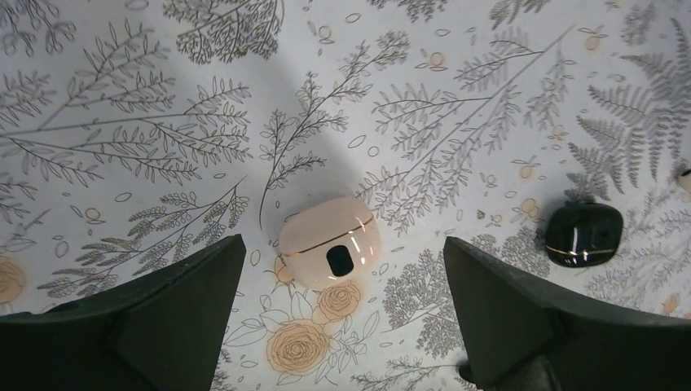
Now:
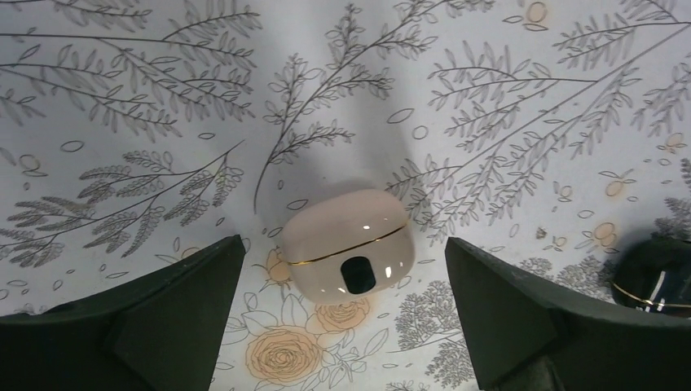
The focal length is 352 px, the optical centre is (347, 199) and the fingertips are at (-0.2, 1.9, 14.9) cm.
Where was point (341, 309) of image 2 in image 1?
[338, 299]
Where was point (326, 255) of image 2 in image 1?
[312, 246]
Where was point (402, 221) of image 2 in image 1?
[369, 217]
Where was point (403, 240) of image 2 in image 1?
[372, 231]
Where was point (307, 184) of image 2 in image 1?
[297, 201]
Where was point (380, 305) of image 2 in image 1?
[368, 291]
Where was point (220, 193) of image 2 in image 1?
[233, 217]
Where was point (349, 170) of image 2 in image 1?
[327, 186]
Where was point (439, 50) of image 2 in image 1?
[376, 93]
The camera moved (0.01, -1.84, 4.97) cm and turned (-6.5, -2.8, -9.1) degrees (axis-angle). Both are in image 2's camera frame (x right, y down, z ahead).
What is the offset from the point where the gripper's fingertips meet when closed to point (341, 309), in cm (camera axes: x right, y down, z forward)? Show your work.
In image 1: (338, 299)
Lens distortion: small
With the camera's turn undone = (338, 299) rotated by (6.5, 2.8, 9.1) degrees = (343, 256)
Disparity in y = 256 - 309 = -53 px
Pixels from centre = 256 - 199 = 57 px
Depth = (focal length * move down - pixels from centre * move ahead) / disparity = (352 * (-1.84) - 57 * 4.97) / (-53) = (-647.68 - 283.29) / (-53) = -930.97 / (-53) = 17.6 cm
Right of the camera = (x - centre x) * depth / focal length = (341 - 347) * 17.6 / 352 = -0.3 cm
Down from the camera = (y - centre y) * depth / focal length = (309 - 199) * 17.6 / 352 = 5.5 cm
From the fingertips = (right, down, depth) - fingertips = (-0.3, 5.5, 17.6) - (-0.2, 1.9, 14.9) = (-0.1, 3.6, 2.7) cm
Between the fingers? no
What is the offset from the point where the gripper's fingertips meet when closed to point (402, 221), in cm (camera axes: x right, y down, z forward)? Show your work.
In image 1: (369, 217)
Lens distortion: small
With the camera's turn undone = (369, 217) rotated by (6.5, 2.8, 9.1) degrees = (386, 182)
Disparity in y = 182 - 221 = -39 px
Pixels from centre = 182 - 199 = -17 px
Depth = (focal length * move down - pixels from centre * move ahead) / disparity = (352 * (-1.84) - (-17) * 4.97) / (-39) = (-647.68 - (-84.49)) / (-39) = -563.19 / (-39) = 14.4 cm
Right of the camera = (x - centre x) * depth / focal length = (402 - 347) * 14.4 / 352 = 2.2 cm
Down from the camera = (y - centre y) * depth / focal length = (221 - 199) * 14.4 / 352 = 0.9 cm
From the fingertips = (right, down, depth) - fingertips = (2.2, 0.9, 14.4) - (-0.2, 1.9, 14.9) = (2.4, -1.0, -0.5) cm
Between the fingers? maybe
